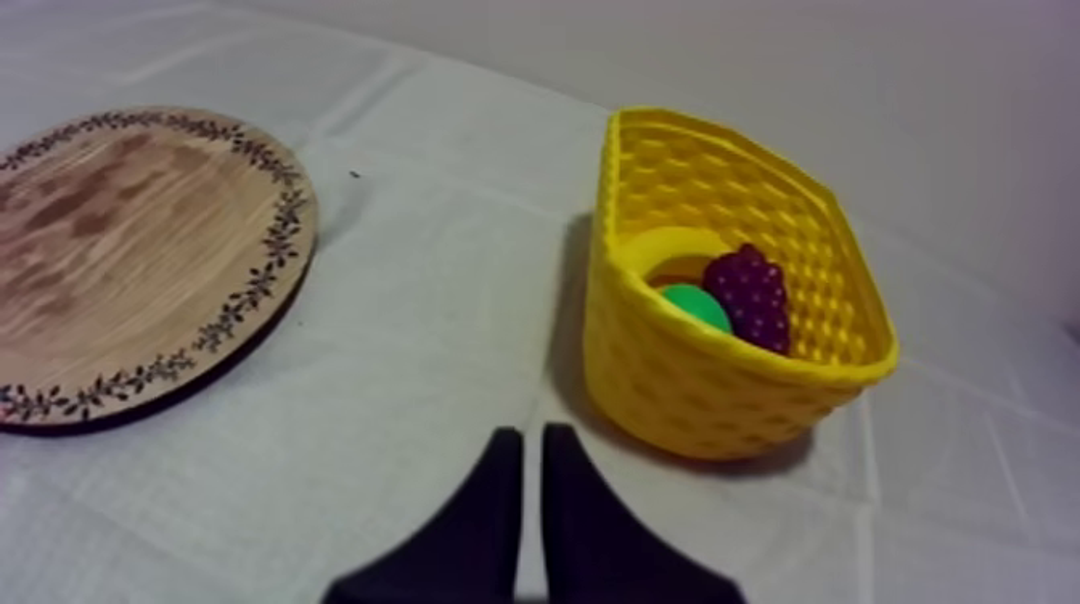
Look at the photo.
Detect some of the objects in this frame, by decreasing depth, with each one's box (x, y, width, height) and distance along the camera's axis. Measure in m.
1. yellow plastic basket: [583, 108, 315, 351], 0.440 m
2. purple grape bunch: [702, 243, 89, 112], 0.385 m
3. green ball: [662, 284, 69, 50], 0.342 m
4. round wooden board: [0, 108, 317, 321], 0.323 m

